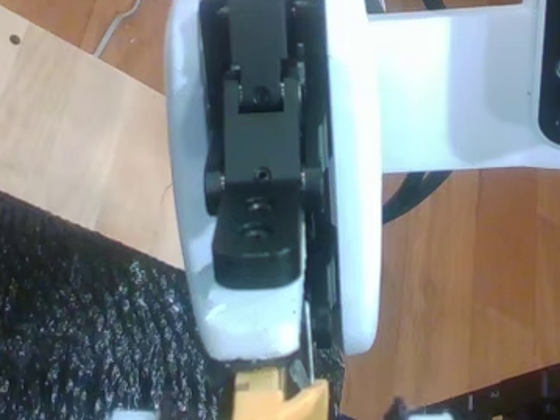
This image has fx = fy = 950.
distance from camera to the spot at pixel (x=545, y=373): 59 cm
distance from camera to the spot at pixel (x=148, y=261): 58 cm
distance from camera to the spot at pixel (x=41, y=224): 54 cm
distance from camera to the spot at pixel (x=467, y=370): 208 cm
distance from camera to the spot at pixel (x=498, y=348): 217 cm
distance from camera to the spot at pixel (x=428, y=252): 214 cm
